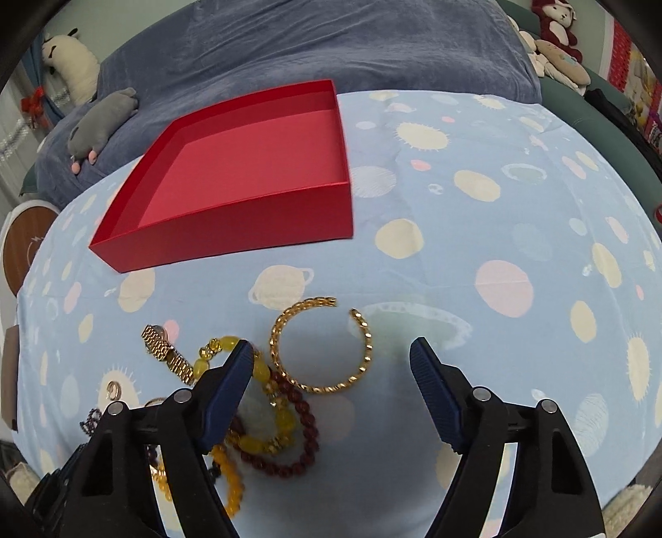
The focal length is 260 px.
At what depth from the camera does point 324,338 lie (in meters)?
0.15

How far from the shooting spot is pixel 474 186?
0.20 m

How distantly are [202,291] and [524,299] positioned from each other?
23.2cm

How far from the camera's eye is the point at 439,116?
10.79 inches

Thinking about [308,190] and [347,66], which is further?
[347,66]

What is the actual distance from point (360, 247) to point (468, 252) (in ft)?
0.26

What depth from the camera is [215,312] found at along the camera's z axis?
164 millimetres

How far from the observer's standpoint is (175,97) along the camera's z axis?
0.73m

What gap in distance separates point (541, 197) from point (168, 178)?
0.44 m

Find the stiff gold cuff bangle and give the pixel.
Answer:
(323, 346)

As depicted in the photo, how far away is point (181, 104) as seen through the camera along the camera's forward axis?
63.3cm

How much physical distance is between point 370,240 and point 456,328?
0.08 metres

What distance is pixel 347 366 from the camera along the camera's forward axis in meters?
0.14

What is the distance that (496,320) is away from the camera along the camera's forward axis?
0.451 feet

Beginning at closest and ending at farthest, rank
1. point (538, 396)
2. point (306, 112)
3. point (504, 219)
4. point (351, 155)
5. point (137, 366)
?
point (538, 396) → point (137, 366) → point (504, 219) → point (351, 155) → point (306, 112)

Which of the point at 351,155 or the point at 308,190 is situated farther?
the point at 351,155

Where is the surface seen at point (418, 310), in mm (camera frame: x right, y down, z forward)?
(52, 19, 149)

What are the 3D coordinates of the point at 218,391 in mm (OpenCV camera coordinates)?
(-37, 36, 71)
